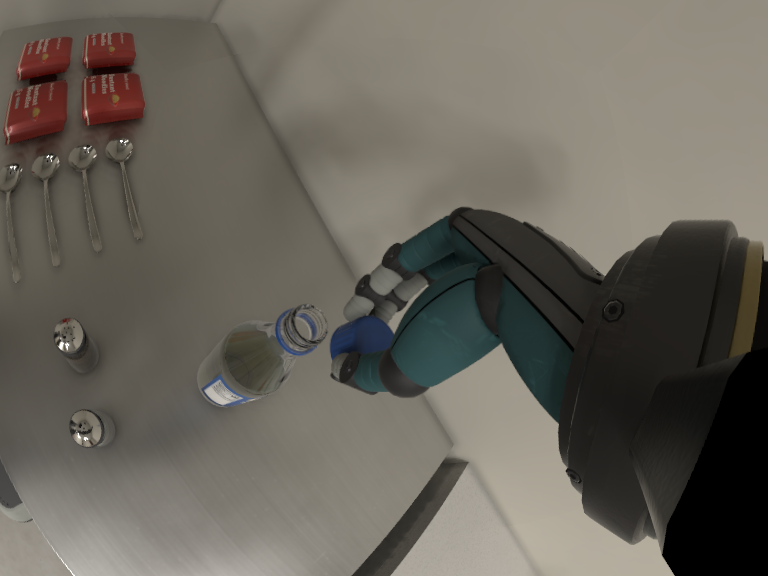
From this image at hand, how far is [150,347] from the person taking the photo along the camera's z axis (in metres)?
0.293

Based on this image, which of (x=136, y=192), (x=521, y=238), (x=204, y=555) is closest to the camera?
(x=521, y=238)

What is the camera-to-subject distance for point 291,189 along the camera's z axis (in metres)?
0.540

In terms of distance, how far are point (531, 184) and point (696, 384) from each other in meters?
0.391

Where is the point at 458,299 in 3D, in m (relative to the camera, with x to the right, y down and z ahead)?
(0.019, 0.003, 0.078)

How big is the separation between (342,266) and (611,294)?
522 millimetres

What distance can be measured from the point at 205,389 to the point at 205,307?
0.381 ft

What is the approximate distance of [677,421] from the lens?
0.58 inches

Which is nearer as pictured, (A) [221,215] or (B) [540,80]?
(B) [540,80]

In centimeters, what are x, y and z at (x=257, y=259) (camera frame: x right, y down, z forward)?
(-18.6, -4.2, 44.1)

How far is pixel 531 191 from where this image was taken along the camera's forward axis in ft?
1.142

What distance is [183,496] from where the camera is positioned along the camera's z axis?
0.246 meters

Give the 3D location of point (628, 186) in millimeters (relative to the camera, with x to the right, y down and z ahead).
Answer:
(279, -116, 275)

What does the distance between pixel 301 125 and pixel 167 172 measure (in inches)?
10.17

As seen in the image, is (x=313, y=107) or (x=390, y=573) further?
(x=313, y=107)

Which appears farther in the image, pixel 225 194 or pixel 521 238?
pixel 225 194

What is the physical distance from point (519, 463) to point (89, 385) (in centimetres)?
65.3

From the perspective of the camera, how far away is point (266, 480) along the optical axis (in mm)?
319

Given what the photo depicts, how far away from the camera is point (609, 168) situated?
11.10 inches

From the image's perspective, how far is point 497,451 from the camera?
1.645ft

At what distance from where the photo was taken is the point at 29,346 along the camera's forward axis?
0.600ft

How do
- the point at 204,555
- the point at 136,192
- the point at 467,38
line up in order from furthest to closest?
the point at 136,192, the point at 467,38, the point at 204,555

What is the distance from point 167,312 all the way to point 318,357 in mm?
220
